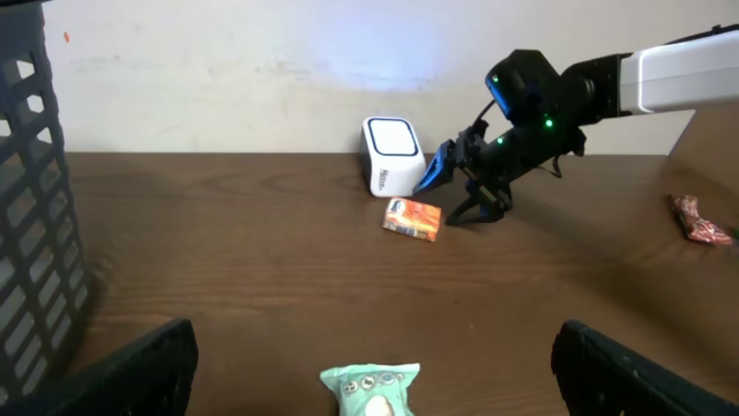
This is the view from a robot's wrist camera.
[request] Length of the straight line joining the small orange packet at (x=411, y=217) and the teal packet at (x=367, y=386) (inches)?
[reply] Around 11 inches.
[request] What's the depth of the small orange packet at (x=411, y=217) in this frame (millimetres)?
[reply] That's 531 millimetres.
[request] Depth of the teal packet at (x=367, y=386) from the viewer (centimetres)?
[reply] It's 31 centimetres away.
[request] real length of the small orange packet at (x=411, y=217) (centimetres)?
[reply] 8 centimetres or so.
